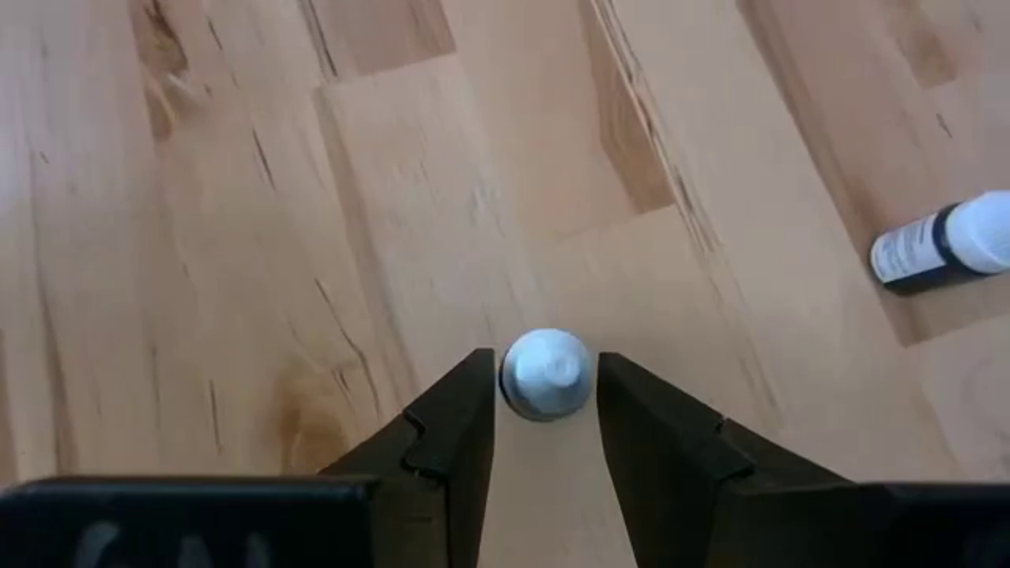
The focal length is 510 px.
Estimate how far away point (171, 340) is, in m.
0.127
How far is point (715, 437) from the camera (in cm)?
6.9
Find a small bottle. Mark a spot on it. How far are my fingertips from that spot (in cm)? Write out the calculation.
Where the fingertips would meet: at (556, 378), depth ≈ 11.0 cm
Small bottle: at (949, 250), depth ≈ 11.8 cm
Ahead = object depth - fingertip depth = 11.8 - 11.0 = 0.8 cm
Right of the fingertips ≈ 9.3 cm
Down from the fingertips ≈ -2.8 cm
Distance = sqrt(ahead^2 + right^2 + down^2) = sqrt(0.8^2 + 9.3^2 + (-2.8)^2) = 9.7 cm
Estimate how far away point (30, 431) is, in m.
0.121
